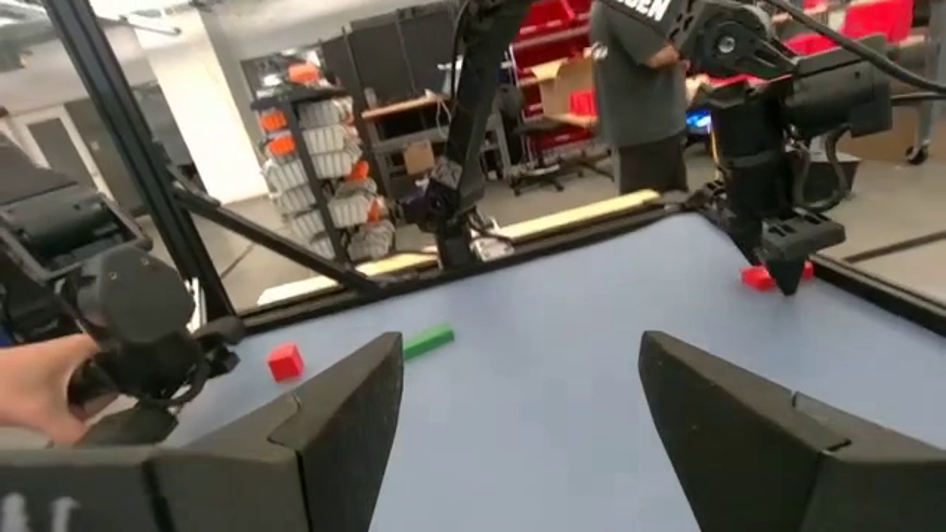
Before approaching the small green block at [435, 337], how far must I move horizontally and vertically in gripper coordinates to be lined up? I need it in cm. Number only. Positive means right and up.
(-5.5, -20.2)
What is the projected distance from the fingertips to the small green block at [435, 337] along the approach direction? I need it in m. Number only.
0.371
